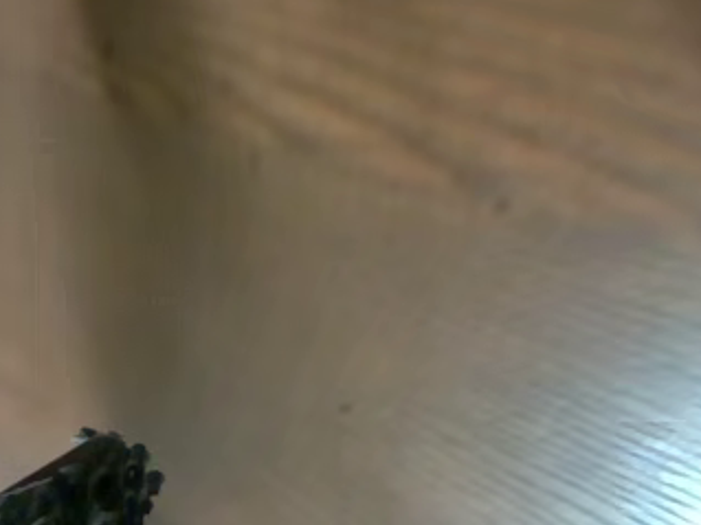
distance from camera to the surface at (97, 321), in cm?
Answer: Its depth is about 39.8 centimeters.
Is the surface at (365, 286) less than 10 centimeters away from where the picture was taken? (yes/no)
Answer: No
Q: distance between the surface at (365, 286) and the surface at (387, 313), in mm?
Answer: Around 14 millimeters.
